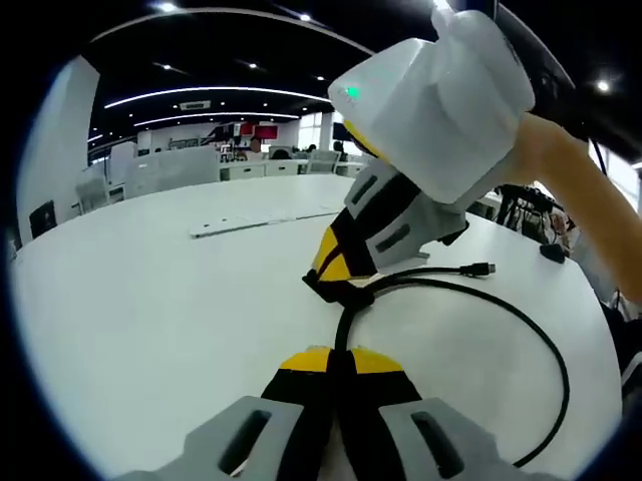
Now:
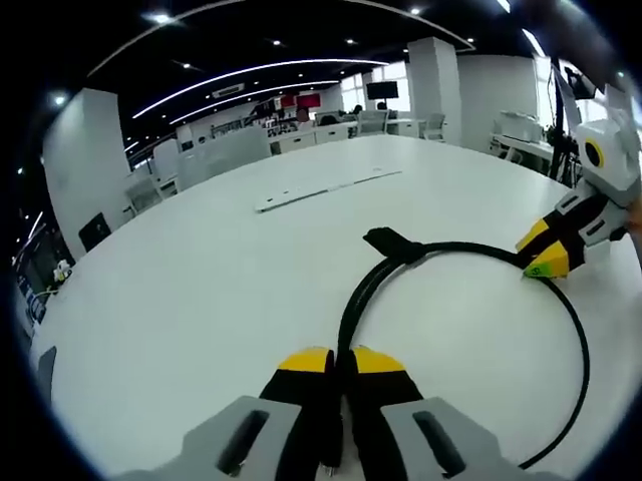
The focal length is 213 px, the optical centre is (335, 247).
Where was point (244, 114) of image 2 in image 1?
[202, 134]
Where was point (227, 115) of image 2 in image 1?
[187, 131]
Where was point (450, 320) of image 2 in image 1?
hidden
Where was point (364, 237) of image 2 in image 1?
[302, 276]
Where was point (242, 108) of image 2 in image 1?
[202, 127]
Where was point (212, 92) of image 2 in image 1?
[180, 103]
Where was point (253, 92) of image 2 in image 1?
[217, 113]
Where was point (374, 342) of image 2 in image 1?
hidden
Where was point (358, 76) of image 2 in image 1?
[318, 115]
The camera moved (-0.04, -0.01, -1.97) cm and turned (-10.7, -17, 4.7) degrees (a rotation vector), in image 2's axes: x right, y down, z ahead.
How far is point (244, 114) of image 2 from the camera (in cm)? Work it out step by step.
In image 1: (202, 134)
Lens distortion: too large to triangulate
Depth by eye ≈ 528.1 cm
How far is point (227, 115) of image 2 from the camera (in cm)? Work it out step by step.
In image 1: (187, 131)
Lens distortion: too large to triangulate
Depth by eye ≈ 510.3 cm
